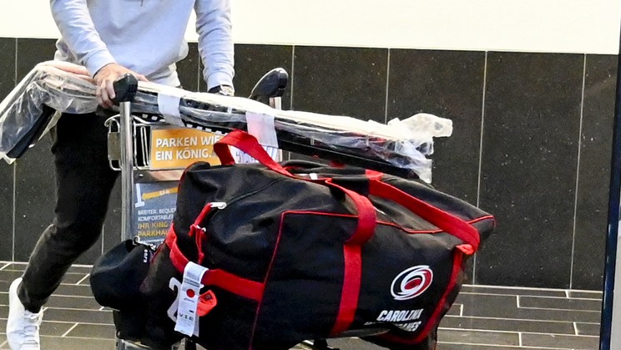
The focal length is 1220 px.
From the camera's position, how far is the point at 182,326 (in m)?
2.84

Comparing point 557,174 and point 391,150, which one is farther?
point 557,174

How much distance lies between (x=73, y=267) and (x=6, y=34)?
104cm

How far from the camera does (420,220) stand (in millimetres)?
2838

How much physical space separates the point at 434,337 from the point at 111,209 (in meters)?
2.68

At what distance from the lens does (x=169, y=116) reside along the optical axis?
2958 mm

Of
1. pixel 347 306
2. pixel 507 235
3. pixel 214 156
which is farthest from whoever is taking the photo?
pixel 507 235

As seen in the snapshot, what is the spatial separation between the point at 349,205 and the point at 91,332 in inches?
76.0

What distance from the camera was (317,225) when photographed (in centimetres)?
267

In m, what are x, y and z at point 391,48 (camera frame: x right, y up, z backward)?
(0.34, 0.54, -5.14)

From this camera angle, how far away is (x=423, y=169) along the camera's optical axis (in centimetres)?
291

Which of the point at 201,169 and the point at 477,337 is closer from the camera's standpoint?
the point at 201,169

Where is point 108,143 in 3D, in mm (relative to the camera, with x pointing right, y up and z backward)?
(-513, 82, -3191)

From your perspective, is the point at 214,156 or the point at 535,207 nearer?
the point at 214,156

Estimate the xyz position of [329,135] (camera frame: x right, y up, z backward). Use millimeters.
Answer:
(44, 90, -2824)

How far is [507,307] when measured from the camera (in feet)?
15.8

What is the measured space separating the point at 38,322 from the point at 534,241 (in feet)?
7.06

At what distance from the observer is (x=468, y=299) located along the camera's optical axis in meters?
4.95

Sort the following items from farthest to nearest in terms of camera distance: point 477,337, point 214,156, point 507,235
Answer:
point 507,235, point 477,337, point 214,156

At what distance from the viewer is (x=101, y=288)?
9.98 ft

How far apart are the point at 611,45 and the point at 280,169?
2.56 metres

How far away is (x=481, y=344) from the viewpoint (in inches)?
169

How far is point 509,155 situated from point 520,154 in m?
0.05
